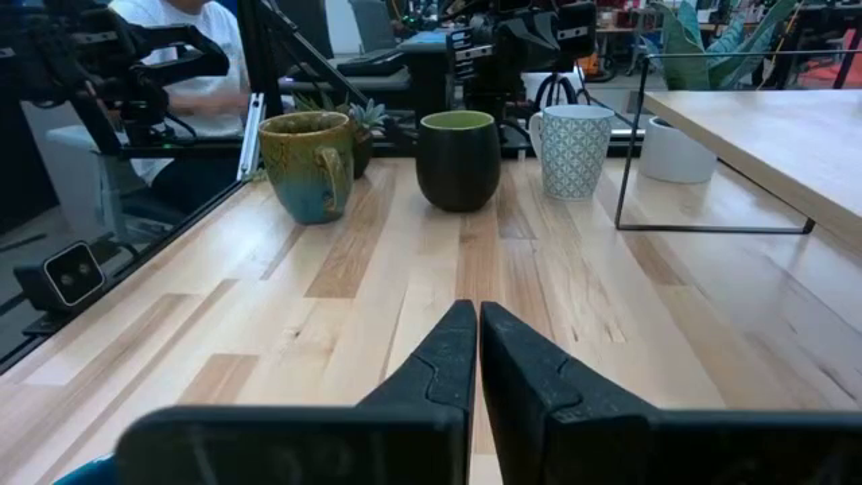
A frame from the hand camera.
Input: Which has fewer pixel columns between it and the image's left edge: the white mug at [570, 128] or the olive green mug at [306, 139]?
Output: the olive green mug
Input: After the wrist spins the camera half a turn around its viewing axis, where would the handle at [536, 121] be relative to the olive green mug at [306, 139]: left or right?
Output: left
